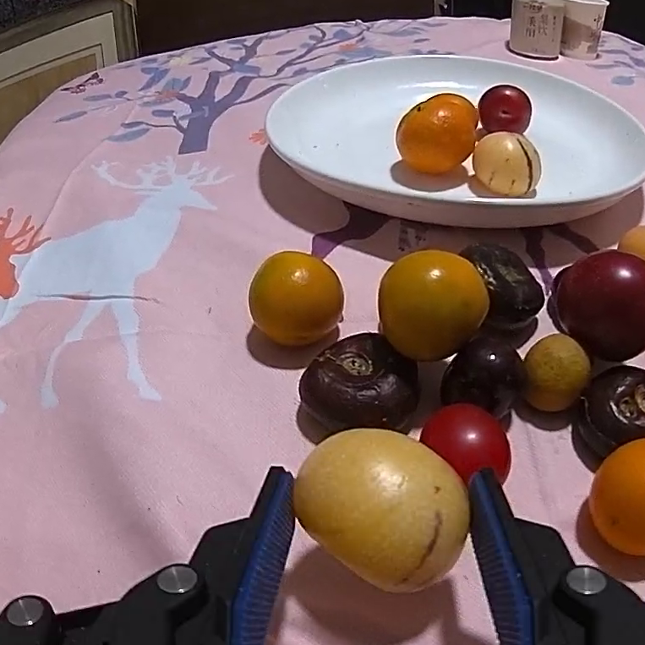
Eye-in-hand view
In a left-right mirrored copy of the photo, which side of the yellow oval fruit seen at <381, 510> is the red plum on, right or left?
left

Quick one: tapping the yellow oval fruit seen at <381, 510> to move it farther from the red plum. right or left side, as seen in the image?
right

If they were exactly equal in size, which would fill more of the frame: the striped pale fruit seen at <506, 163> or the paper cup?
the striped pale fruit

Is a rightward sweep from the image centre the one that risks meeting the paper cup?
yes

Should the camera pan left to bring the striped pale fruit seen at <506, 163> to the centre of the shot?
no

